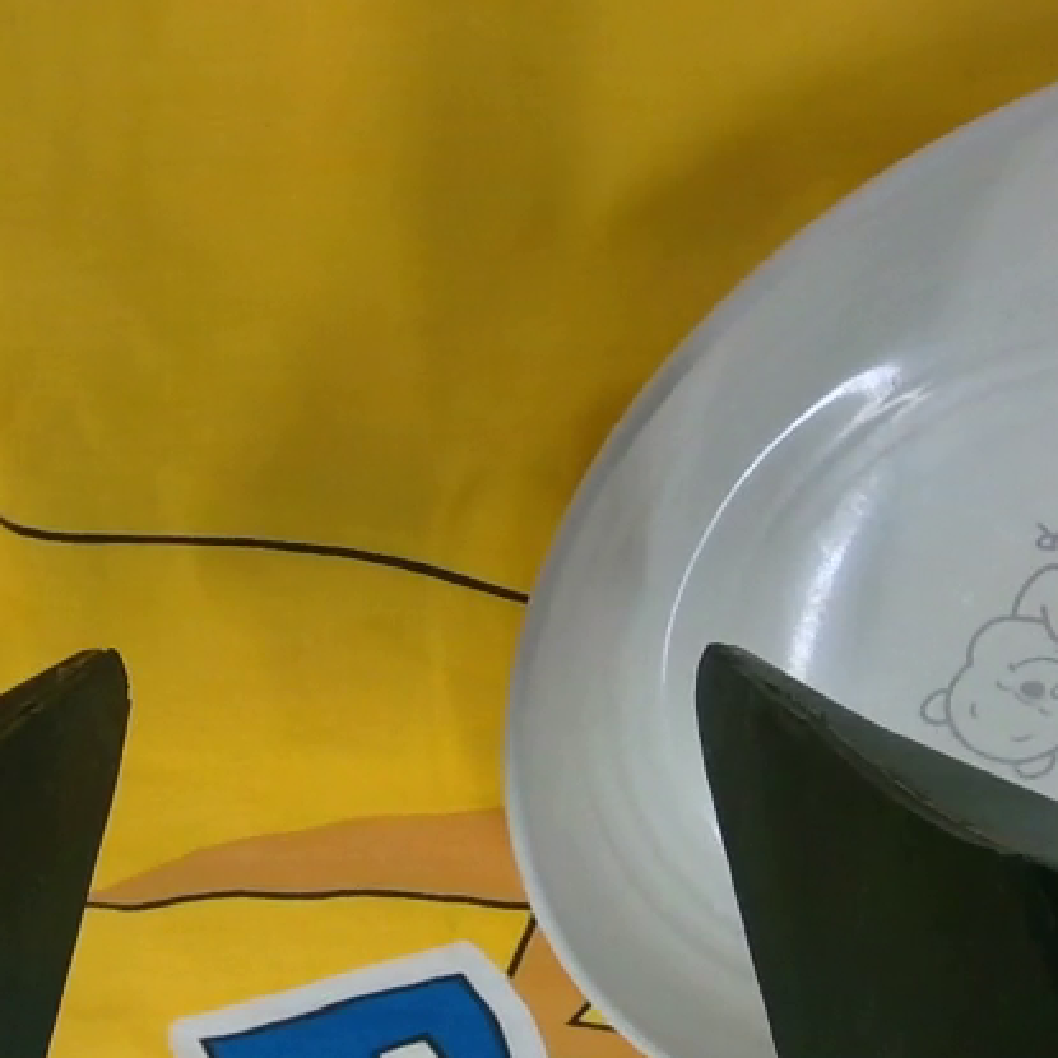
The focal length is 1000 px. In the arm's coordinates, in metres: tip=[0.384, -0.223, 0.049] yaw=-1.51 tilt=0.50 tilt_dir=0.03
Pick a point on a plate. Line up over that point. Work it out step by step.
Plate: at (906, 470)
Going straight down, the gripper lands at: (406, 601)
Offset right in the picture ≈ 0.081 m
Offset up in the picture ≈ 0.024 m
Picture right, in the arm's axes = (cos(yaw), sin(yaw)) = (cos(-1.51), sin(-1.51)) = (0.061, -0.998)
Picture up, in the arm's axes = (-sin(yaw), cos(yaw)) = (0.998, 0.061)
Move = offset right · picture right + offset up · picture up = 0.081 · (0.061, -0.998) + 0.024 · (0.998, 0.061) = (0.029, -0.079) m
Goal = tip + move = (0.384, -0.223) + (0.029, -0.079) = (0.413, -0.302) m
Distance to move = √(0.029² + (-0.079)²) = 0.084 m
Already lined up (within 0.02 m)? 0.084 ≥ 0.02, so no
